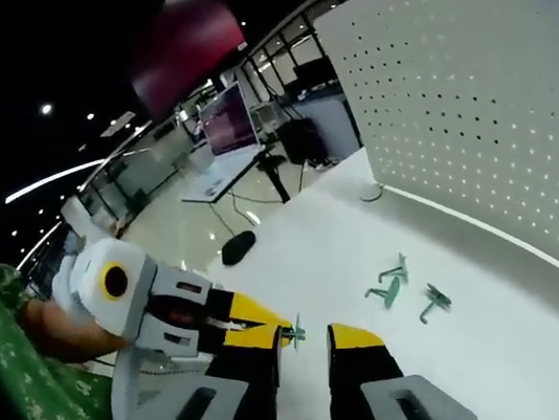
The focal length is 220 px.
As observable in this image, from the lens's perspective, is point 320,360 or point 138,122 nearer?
point 320,360

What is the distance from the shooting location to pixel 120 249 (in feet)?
0.448

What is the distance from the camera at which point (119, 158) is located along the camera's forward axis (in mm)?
4940

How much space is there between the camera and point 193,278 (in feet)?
0.557

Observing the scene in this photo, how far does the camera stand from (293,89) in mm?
2555

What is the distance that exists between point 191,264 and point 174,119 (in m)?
4.840

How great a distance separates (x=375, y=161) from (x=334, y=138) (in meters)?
2.054

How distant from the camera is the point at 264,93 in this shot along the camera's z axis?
5.284 meters

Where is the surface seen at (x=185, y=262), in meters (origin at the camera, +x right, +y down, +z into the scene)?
(-1.164, 0.622, 2.496)

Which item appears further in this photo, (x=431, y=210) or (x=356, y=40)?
(x=431, y=210)

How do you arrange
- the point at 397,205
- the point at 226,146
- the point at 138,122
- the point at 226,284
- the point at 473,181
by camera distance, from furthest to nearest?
1. the point at 138,122
2. the point at 226,146
3. the point at 226,284
4. the point at 397,205
5. the point at 473,181

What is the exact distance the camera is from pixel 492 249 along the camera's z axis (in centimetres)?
20.3

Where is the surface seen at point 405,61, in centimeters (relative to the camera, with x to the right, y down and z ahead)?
(15.8, -20.3, 20.8)

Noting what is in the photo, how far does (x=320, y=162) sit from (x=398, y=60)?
8.046 ft

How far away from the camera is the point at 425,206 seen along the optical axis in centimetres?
34.0

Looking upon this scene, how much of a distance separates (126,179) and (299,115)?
531.9cm

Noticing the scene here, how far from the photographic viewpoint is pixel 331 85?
242.3cm

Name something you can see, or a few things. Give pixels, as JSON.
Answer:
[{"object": "mounting plate", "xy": [490, 100]}]
